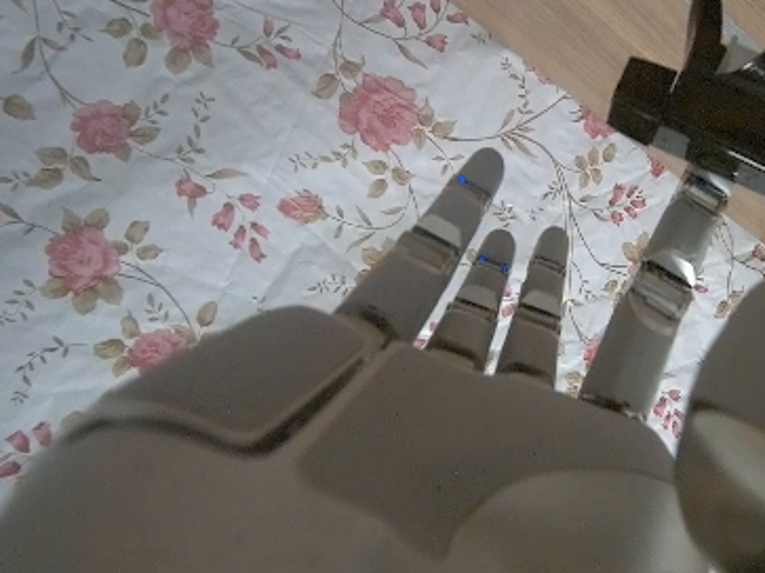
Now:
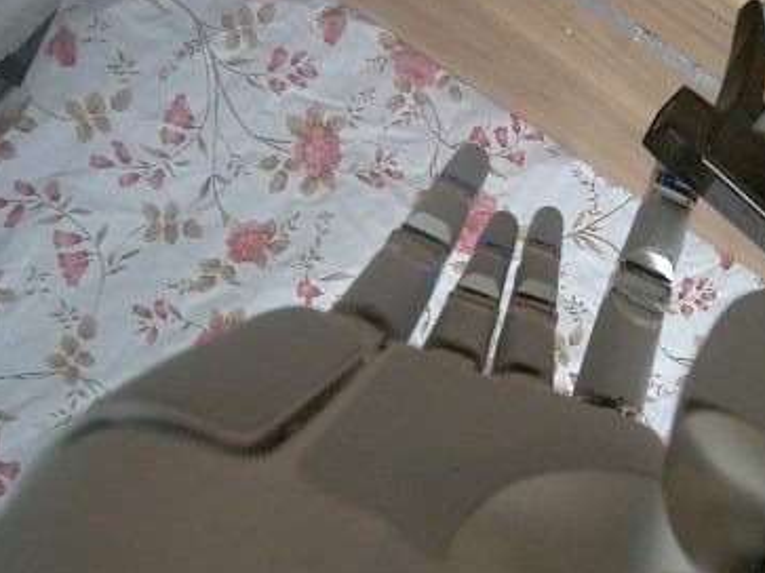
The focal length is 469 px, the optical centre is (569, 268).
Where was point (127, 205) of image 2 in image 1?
out of view
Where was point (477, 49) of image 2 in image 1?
out of view
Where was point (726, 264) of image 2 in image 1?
[656, 171]
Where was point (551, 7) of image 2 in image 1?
out of view
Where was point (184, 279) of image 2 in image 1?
[17, 171]
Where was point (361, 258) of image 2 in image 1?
[255, 153]
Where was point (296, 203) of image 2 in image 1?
[162, 81]
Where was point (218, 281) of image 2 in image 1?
[66, 175]
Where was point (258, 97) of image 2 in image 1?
out of view
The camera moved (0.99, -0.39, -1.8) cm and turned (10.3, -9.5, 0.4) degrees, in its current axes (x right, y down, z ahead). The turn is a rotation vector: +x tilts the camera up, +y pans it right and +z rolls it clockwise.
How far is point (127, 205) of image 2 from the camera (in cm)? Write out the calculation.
Same point in image 1: out of view, so can't triangulate
Depth: about 53.1 cm
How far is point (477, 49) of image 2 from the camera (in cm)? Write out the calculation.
Same point in image 1: out of view, so can't triangulate
Depth: about 51.2 cm
